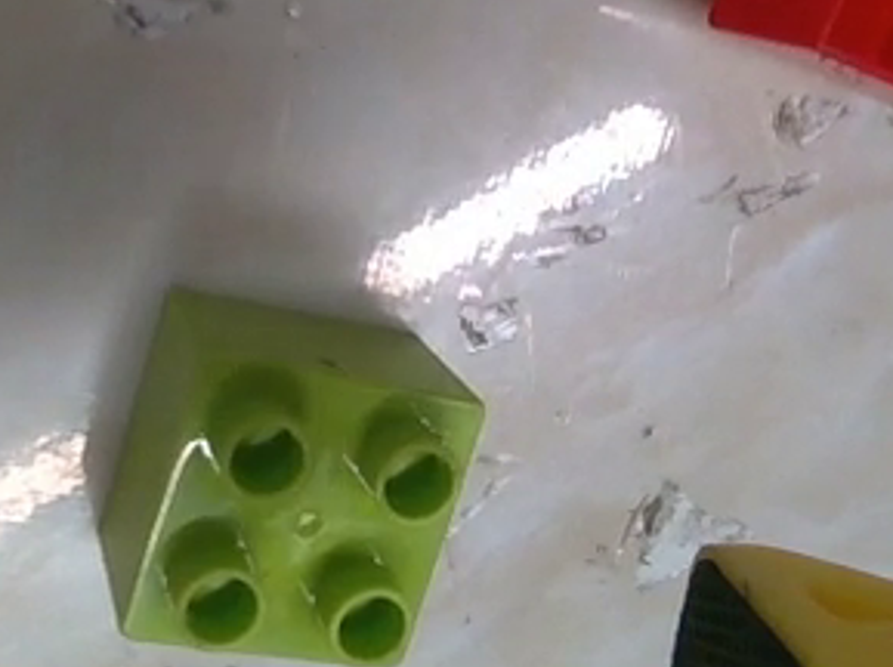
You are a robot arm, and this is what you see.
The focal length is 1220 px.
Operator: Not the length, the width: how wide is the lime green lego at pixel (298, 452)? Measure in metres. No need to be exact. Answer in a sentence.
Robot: The span of the lime green lego at pixel (298, 452) from edge to edge is 0.03 m.
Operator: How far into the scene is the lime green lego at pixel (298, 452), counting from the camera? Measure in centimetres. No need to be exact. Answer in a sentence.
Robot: The lime green lego at pixel (298, 452) is at a depth of 12 cm.
